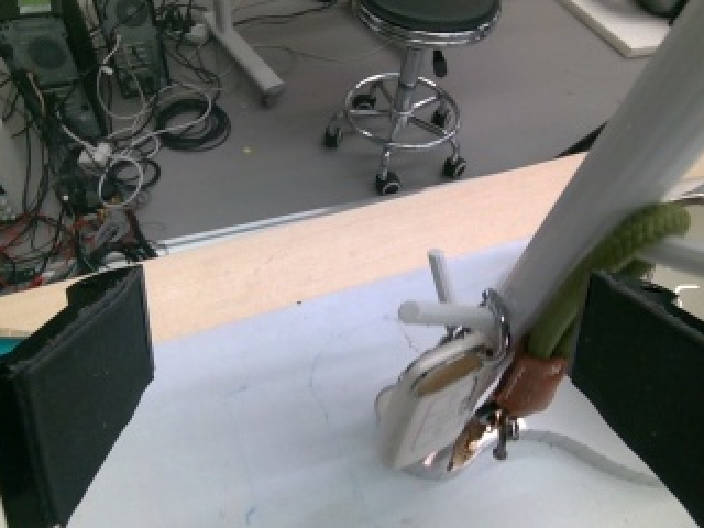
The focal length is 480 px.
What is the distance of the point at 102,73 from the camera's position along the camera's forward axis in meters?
1.28

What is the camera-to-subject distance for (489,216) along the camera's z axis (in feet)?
1.38

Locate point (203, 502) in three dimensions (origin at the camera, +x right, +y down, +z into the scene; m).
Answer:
(-0.079, 0.127, 0.248)

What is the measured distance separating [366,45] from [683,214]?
1.83 meters

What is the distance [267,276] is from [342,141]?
1.13 metres

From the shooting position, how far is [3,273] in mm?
1020

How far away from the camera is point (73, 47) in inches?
45.87

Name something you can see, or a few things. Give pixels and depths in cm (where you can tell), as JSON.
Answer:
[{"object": "padlock", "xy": [436, 401], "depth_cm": 17.6}, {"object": "green cord", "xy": [617, 249]}]

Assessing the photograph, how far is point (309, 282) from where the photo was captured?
360 millimetres

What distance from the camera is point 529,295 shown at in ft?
0.51

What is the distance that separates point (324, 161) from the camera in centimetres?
137.4

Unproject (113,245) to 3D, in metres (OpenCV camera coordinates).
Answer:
(-0.571, -0.045, 1.097)

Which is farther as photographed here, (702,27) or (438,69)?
(438,69)

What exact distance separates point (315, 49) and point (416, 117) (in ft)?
1.96

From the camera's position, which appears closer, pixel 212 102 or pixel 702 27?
pixel 702 27

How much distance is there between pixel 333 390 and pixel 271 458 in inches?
2.13

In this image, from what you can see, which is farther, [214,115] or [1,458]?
[214,115]

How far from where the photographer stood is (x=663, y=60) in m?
0.10
